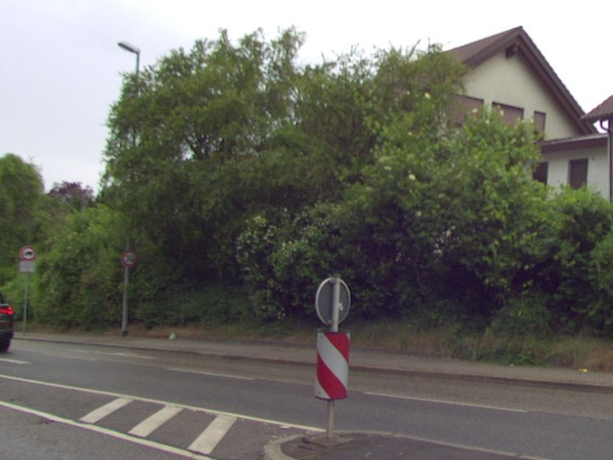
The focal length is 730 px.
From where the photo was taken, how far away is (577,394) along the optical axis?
11649 mm

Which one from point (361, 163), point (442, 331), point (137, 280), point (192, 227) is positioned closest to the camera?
point (442, 331)

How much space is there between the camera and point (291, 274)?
20516 mm

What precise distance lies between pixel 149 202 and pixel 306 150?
5.05m

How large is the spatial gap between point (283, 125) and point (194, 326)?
7178 millimetres

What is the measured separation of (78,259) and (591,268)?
2182cm

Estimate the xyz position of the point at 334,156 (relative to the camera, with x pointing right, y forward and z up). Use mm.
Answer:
(767, 19691, 1890)

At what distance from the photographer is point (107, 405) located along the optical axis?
10.2 metres

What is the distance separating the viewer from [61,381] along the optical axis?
1346 cm

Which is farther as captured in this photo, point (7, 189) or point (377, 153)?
point (7, 189)

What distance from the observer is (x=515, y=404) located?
10.3 m

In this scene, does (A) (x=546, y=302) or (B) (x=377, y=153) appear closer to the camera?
(A) (x=546, y=302)

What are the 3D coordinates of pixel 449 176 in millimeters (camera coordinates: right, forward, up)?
(3274, 16618, 1188)

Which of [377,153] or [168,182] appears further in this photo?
[168,182]

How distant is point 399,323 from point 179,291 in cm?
1011

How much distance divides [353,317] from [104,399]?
10644mm

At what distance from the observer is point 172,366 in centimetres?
1730

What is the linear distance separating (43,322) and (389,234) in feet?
71.2

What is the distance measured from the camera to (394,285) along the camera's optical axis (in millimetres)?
20258

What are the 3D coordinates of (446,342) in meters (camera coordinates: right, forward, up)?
(3.26, 16.71, -2.54)

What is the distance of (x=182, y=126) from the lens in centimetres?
2337

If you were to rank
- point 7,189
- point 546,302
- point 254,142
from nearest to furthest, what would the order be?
point 546,302 < point 254,142 < point 7,189

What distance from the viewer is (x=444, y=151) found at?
19397 millimetres
